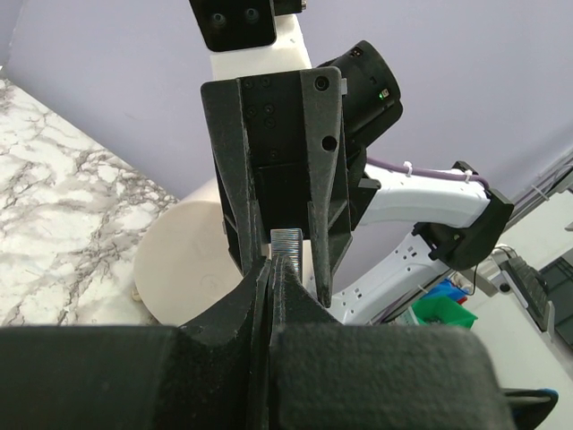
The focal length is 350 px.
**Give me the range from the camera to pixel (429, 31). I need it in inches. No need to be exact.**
25 inches

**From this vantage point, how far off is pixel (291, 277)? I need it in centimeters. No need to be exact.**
12 centimeters

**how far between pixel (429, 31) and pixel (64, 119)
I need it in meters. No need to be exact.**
0.75 meters

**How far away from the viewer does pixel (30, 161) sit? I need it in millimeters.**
587 millimeters

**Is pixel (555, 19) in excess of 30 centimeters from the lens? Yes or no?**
yes

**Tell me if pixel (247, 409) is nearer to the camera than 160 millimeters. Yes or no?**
yes

